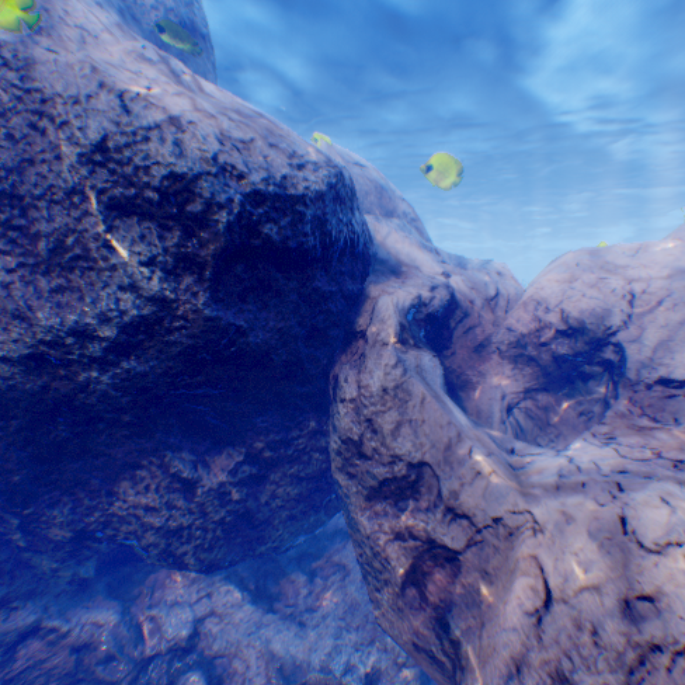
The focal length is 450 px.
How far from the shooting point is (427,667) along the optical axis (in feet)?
14.8

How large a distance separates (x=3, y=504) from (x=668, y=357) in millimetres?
7138

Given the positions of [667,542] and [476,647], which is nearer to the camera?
[667,542]

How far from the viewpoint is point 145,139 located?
11.6 ft

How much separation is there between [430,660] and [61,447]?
13.8 ft

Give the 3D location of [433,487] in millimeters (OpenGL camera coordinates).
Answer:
(931, -1494, -4589)

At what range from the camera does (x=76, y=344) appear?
3835 millimetres

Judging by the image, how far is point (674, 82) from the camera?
1348 centimetres

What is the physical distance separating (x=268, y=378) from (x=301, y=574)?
3689 mm

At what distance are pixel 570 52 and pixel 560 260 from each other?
9480mm

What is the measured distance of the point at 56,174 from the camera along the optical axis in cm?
361

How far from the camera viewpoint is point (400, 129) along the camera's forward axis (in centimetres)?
1804

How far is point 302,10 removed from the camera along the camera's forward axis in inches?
439

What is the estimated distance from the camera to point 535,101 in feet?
49.7

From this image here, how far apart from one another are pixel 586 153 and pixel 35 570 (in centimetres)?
2287

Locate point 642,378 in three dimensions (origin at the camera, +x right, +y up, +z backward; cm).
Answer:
(332, -40, -494)

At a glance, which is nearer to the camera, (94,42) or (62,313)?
(62,313)

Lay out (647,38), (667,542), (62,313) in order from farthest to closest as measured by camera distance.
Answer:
(647,38) > (62,313) > (667,542)

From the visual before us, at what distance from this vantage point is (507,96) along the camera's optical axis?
14.9m

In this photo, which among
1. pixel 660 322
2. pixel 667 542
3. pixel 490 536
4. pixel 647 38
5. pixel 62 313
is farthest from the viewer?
pixel 647 38

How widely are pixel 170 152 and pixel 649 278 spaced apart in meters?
5.49

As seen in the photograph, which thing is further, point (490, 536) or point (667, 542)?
point (490, 536)

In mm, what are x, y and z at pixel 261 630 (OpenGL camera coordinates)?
(-1086, -3892, -6023)
